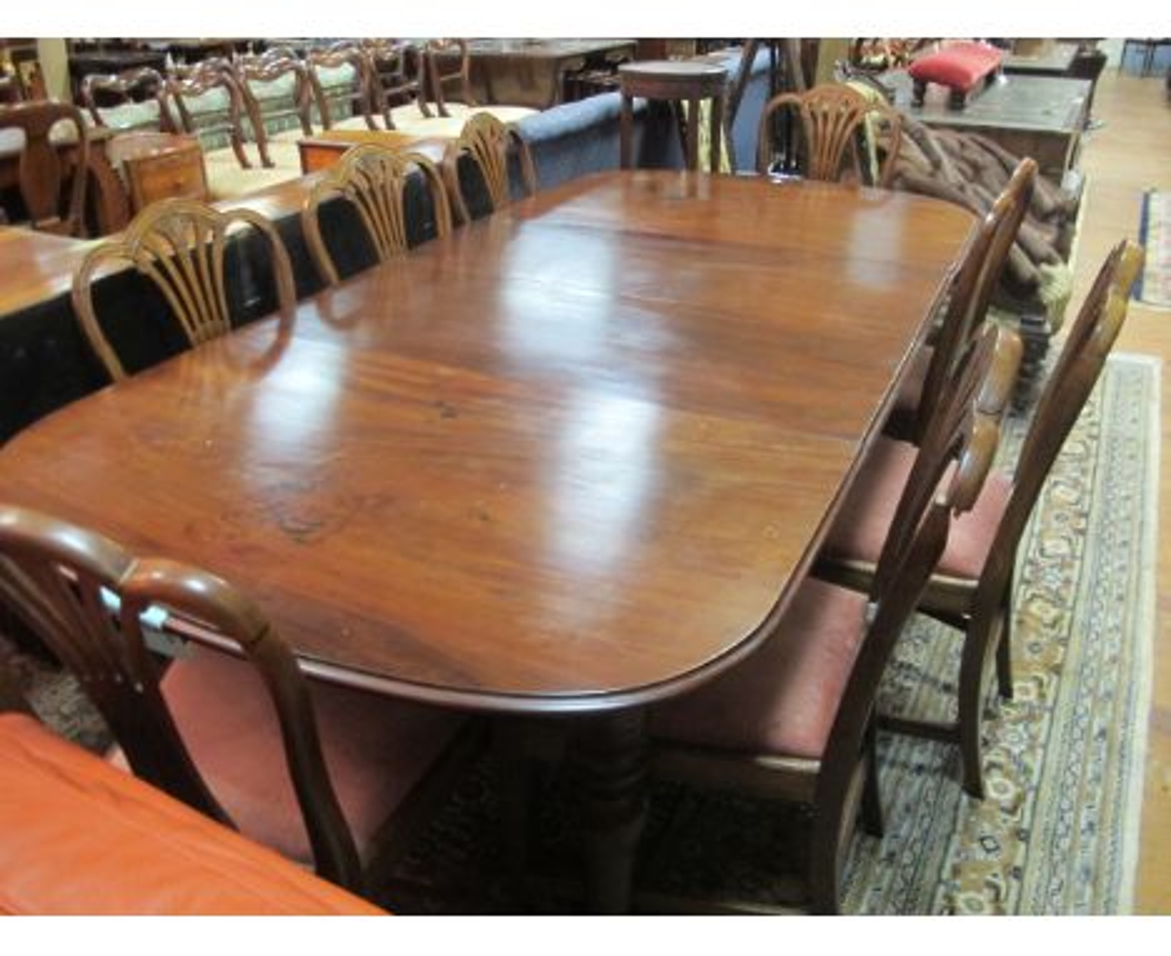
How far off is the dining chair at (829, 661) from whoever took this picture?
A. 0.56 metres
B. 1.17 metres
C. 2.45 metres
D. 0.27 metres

C

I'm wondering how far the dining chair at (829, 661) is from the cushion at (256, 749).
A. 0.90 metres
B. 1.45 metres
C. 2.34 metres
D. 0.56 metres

A

